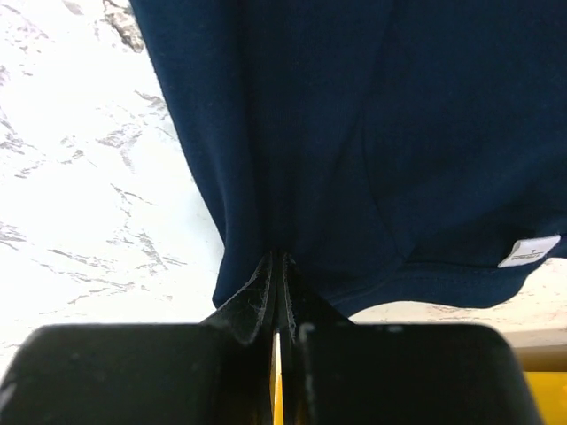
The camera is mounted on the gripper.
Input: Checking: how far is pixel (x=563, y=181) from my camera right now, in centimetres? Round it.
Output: From the viewpoint of this photo, pixel (x=563, y=181) is 13 cm away.
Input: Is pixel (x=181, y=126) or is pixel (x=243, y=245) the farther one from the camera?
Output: Of pixel (x=181, y=126) and pixel (x=243, y=245), the camera is farther from pixel (x=243, y=245).
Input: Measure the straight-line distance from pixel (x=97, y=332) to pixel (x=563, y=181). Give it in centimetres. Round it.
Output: The straight-line distance between pixel (x=97, y=332) and pixel (x=563, y=181) is 16 cm.
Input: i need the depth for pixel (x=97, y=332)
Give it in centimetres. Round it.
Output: The depth of pixel (x=97, y=332) is 3 cm.
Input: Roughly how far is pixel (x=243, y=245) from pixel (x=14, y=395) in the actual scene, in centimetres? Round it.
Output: distance from pixel (x=243, y=245) to pixel (x=14, y=395) is roughly 10 cm
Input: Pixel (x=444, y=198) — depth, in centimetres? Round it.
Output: Pixel (x=444, y=198) sits 13 cm from the camera.
